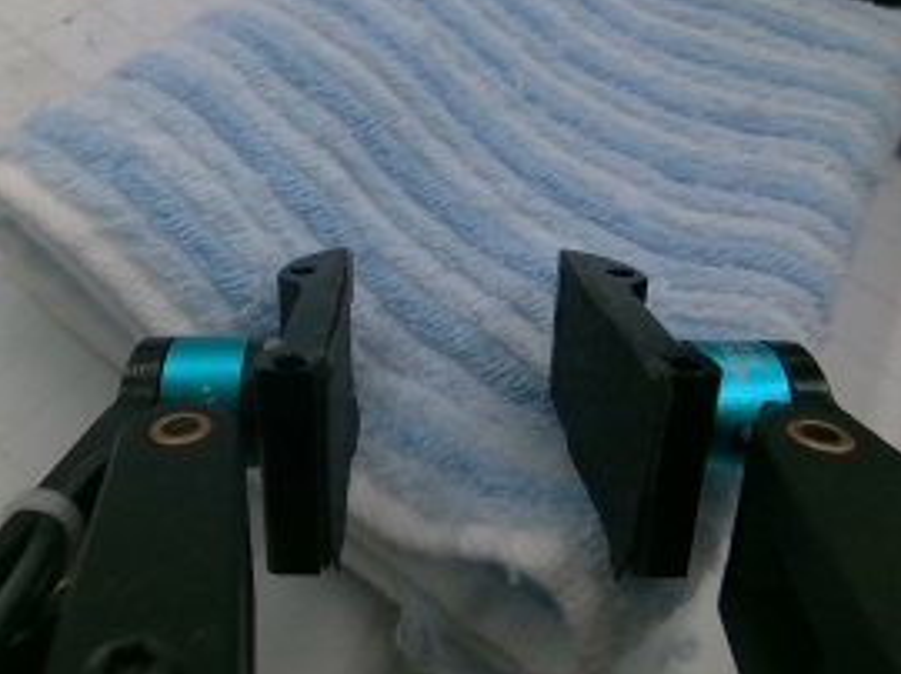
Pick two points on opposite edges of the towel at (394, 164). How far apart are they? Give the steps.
Actual span ≈ 11.0 cm
Opposite edges: (140, 55), (808, 342)
Span in pixels = √((808 − 140)² + (342 − 55)²) = 727 px
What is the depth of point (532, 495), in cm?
8.8
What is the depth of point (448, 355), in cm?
10.1
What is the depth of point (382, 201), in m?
0.115
